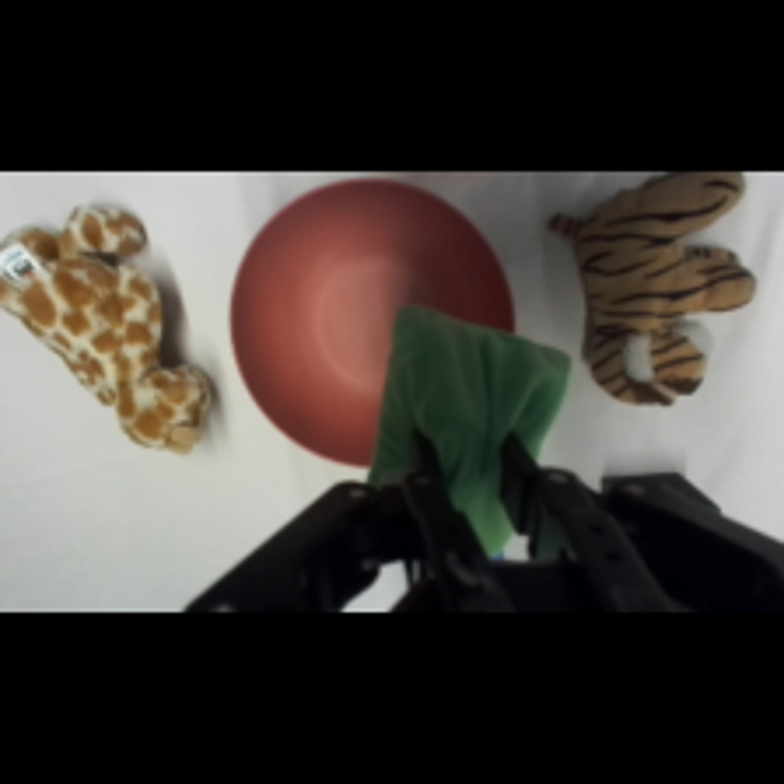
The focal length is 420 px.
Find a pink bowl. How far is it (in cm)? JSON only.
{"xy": [320, 292], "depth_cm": 31.1}
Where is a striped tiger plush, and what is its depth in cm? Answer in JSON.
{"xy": [642, 281], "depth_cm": 23.8}
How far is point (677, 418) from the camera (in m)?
0.309
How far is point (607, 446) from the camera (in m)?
0.322
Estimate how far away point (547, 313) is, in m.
0.301
